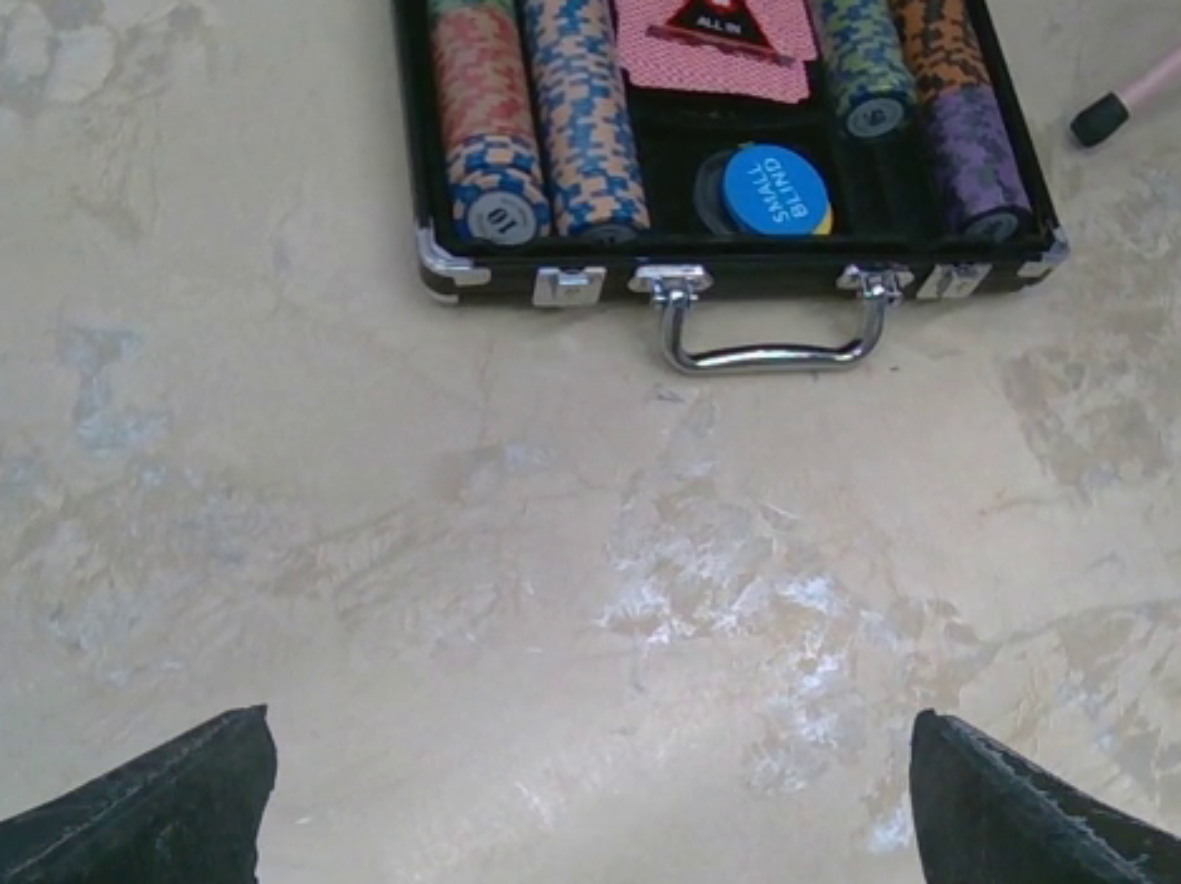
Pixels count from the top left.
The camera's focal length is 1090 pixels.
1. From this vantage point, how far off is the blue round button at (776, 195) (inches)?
I'd say 19.3 in.
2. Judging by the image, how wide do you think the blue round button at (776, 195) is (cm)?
The blue round button at (776, 195): about 4.8 cm.
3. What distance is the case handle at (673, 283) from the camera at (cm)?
45.1 cm from the camera.
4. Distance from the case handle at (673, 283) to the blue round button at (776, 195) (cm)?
8.1 cm or so.
